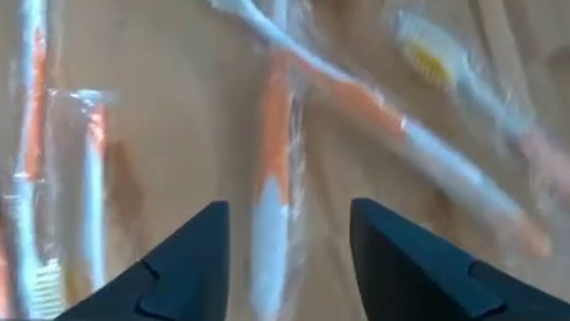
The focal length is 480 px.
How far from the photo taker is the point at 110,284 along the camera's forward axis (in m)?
0.066

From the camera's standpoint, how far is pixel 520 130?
19.6 centimetres

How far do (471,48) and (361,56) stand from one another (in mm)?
43

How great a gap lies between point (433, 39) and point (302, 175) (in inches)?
2.94

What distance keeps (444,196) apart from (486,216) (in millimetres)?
19

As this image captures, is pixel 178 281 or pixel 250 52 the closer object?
pixel 178 281

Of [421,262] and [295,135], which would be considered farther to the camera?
[295,135]

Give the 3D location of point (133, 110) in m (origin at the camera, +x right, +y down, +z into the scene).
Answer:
(-0.061, -0.020, 0.188)

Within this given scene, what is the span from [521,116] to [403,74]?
0.050m

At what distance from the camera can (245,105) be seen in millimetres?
190

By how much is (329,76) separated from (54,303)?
0.144 metres

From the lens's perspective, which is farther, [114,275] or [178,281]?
[114,275]

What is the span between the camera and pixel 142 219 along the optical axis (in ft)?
0.633

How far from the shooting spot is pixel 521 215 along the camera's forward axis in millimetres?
199

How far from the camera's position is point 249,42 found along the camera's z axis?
7.40 inches

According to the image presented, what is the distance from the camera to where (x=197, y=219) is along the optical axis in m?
0.091

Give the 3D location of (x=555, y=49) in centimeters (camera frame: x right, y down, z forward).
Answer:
(10.7, -4.4, 19.4)

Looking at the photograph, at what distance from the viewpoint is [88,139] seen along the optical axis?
0.612ft

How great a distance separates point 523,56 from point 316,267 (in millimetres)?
118

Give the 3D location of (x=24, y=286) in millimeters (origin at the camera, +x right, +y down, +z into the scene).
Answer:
(-105, 50, 187)

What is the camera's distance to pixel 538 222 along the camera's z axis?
0.656 feet
